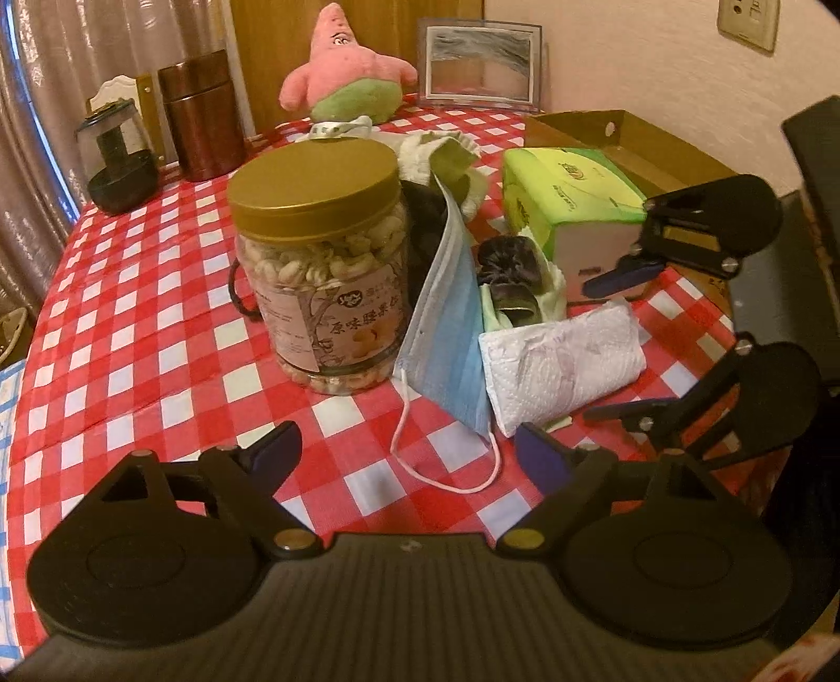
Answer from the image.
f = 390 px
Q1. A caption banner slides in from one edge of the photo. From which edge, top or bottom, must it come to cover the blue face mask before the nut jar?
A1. Bottom.

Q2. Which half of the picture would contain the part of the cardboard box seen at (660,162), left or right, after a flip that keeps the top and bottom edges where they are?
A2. Left.

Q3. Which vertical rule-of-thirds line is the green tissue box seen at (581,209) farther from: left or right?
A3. Left.

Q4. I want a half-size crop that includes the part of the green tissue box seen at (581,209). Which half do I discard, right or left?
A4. Left.

